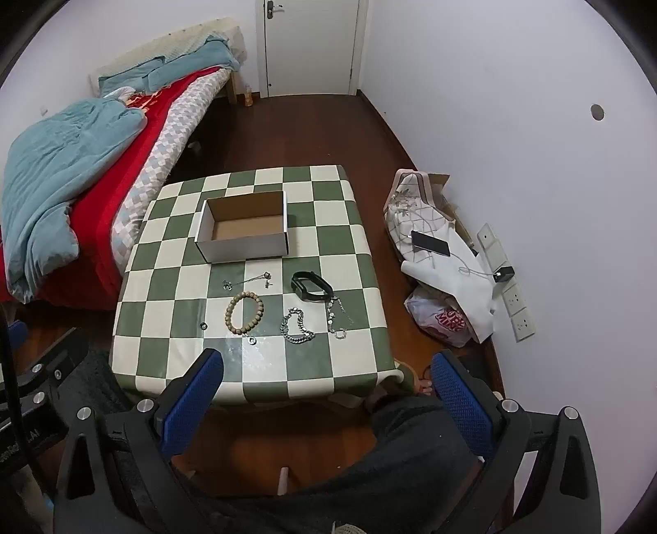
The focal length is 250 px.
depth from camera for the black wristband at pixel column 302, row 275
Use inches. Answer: It's roughly 18.7 inches from the lens.
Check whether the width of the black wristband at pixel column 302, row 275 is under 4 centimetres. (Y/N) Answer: N
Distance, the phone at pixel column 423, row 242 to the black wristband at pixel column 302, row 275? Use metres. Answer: It comes to 0.558 metres.
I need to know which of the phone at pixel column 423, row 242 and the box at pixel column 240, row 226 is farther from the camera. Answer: The phone lies farther out.
